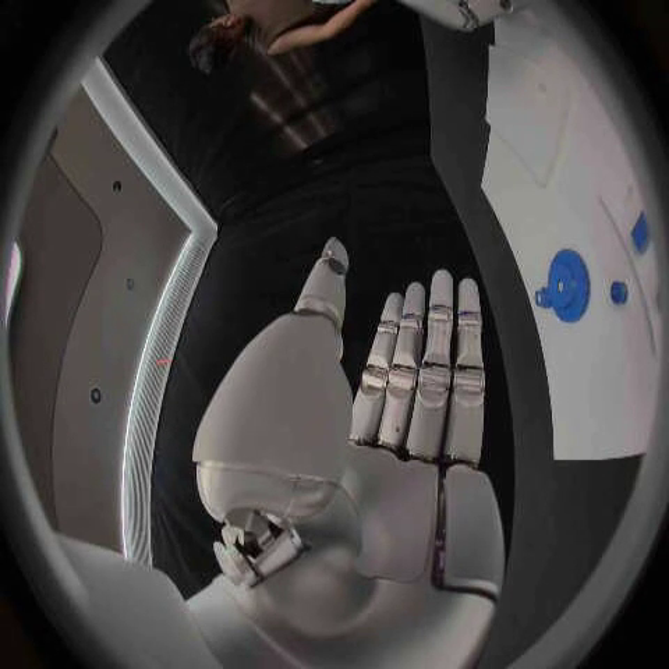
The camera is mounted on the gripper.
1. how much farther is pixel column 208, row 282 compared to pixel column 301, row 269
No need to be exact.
38 cm
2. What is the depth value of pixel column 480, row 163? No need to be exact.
23 cm
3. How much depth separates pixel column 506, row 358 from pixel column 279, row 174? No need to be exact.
87 cm
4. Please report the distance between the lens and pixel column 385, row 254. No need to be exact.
74 cm
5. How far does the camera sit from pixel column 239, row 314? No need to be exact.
98 cm
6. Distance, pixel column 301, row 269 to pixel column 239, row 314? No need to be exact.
42 cm
